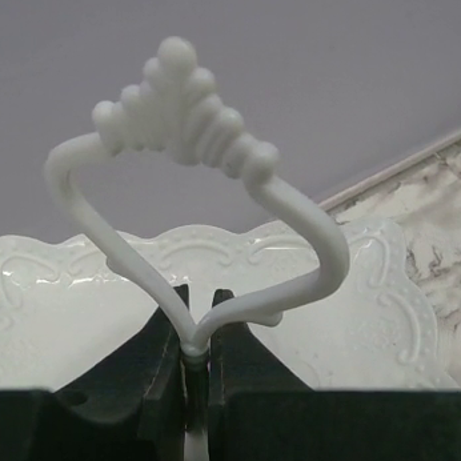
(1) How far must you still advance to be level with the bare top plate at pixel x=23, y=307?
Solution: 0.010 meters
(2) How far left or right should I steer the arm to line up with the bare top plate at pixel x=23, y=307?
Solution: left: 0.060 meters
